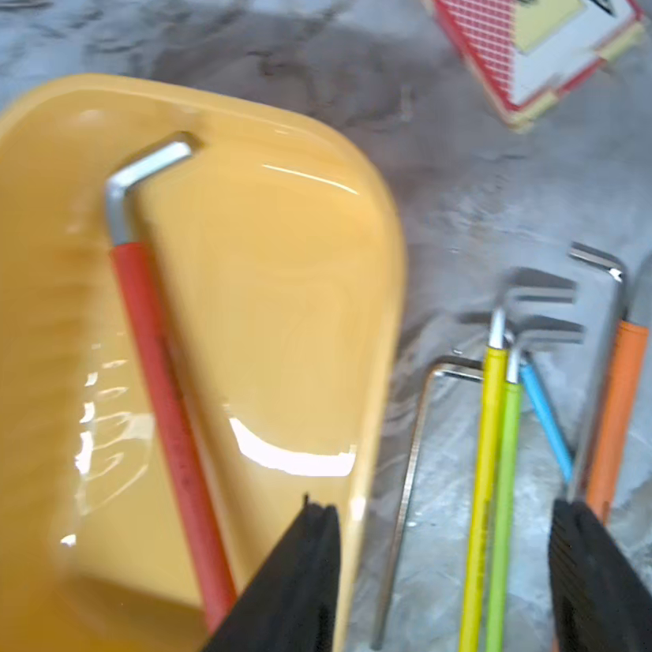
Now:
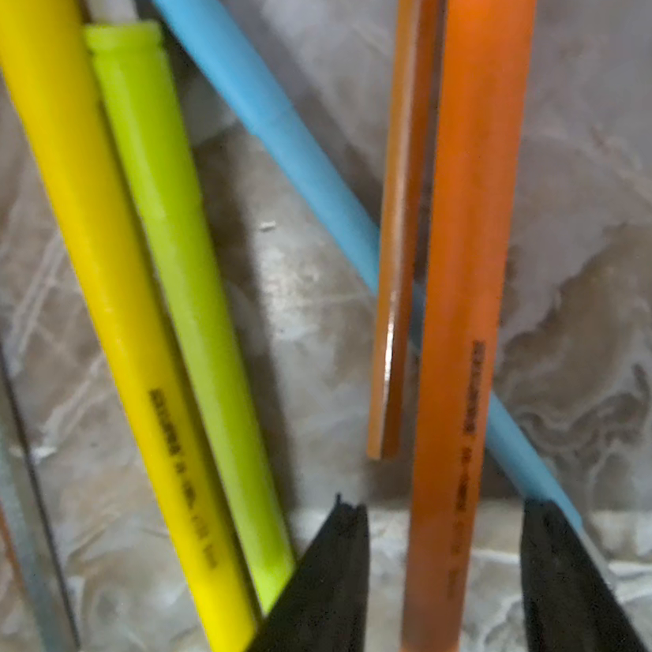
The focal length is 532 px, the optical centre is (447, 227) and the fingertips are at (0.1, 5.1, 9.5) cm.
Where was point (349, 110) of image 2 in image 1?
[566, 414]
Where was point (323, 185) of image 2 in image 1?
[557, 441]
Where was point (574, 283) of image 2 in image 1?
[636, 490]
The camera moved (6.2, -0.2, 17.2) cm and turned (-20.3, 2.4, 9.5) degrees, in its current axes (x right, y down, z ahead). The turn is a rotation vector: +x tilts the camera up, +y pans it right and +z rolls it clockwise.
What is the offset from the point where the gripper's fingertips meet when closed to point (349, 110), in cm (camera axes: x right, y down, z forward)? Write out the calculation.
Match in image 1: (566, 414)
Lens distortion: small
Without the rotation = (566, 414) rotated by (20.3, -2.4, -9.5) degrees = (550, 200)
Disparity in x = 550 - 349 = 201 px
Pixels from centre = 550 - 447 = 103 px
Depth = (focal length * move right - pixels from centre * move ahead) / disparity = (532 * 6.2 - 103 * 17.2) / 201 = (3298.4 - 1771.6) / 201 = 1526.8 / 201 = 7.6 cm
Right of the camera = (x - centre x) * depth / focal length = (349 - 447) * 7.6 / 532 = -1.4 cm
Down from the camera = (y - centre y) * depth / focal length = (110 - 227) * 7.6 / 532 = -1.7 cm
Offset = (right, down, depth) - fingertips = (-1.4, -1.7, 7.6) - (0.1, 5.1, 9.5) = (-1.5, -6.8, -1.9) cm
Between the fingers? no
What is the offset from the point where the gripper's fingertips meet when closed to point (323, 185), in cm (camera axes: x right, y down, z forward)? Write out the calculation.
Match in image 1: (557, 441)
Lens distortion: small
Without the rotation = (557, 441) rotated by (20.3, -2.4, -9.5) degrees = (544, 225)
Disparity in x = 544 - 323 = 221 px
Pixels from centre = 544 - 447 = 97 px
Depth = (focal length * move right - pixels from centre * move ahead) / disparity = (532 * 6.2 - 97 * 17.2) / 221 = (3298.4 - 1668.4) / 221 = 1630 / 221 = 7.4 cm
Right of the camera = (x - centre x) * depth / focal length = (323 - 447) * 7.4 / 532 = -1.7 cm
Down from the camera = (y - centre y) * depth / focal length = (185 - 227) * 7.4 / 532 = -0.6 cm
Offset = (right, down, depth) - fingertips = (-1.7, -0.6, 7.4) - (0.1, 5.1, 9.5) = (-1.8, -5.7, -2.1) cm
Between the fingers? no
